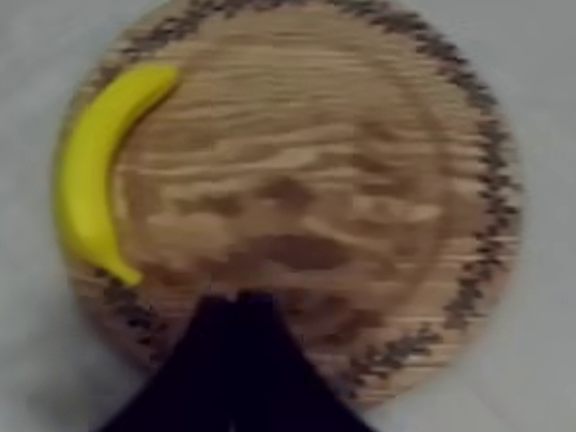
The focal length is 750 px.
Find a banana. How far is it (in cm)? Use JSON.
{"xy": [141, 87], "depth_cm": 47.4}
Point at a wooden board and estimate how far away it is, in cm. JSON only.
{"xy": [315, 181], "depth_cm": 48.1}
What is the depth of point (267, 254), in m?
0.461
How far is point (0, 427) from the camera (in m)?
0.414
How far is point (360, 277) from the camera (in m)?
0.457
